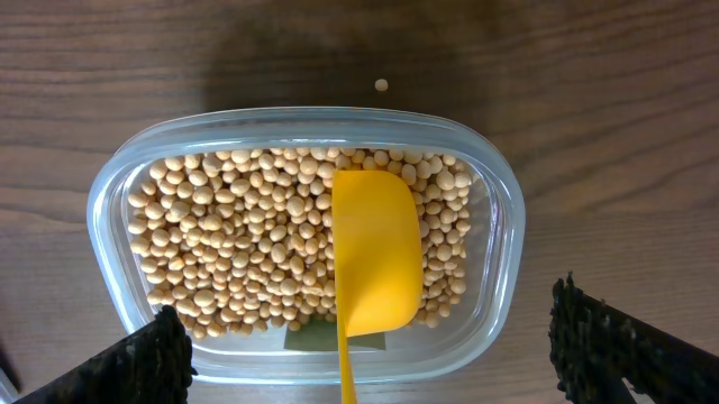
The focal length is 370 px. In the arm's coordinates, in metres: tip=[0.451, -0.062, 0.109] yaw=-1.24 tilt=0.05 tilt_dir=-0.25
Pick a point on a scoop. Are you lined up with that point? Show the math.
Scoop: at (375, 223)
Going straight down, the gripper lands at: (353, 263)
Gap right in the picture ≈ 0.008 m
Gap up in the picture ≈ 0.012 m
Picture right, in the arm's axes = (cos(yaw), sin(yaw)) = (cos(-1.24), sin(-1.24)) = (0.325, -0.946)
Picture up, in the arm's axes = (-sin(yaw), cos(yaw)) = (0.946, 0.325)
Move = gap right · picture right + gap up · picture up = 0.008 · (0.325, -0.946) + 0.012 · (0.946, 0.325) = (0.014, -0.004) m
Target = tip + move = (0.451, -0.062) + (0.014, -0.004) = (0.465, -0.066) m
Length of the move = √(0.014² + (-0.004)²) = 0.015 m
Lined up (within 0.02 m)? 0.015 < 0.02, so yes
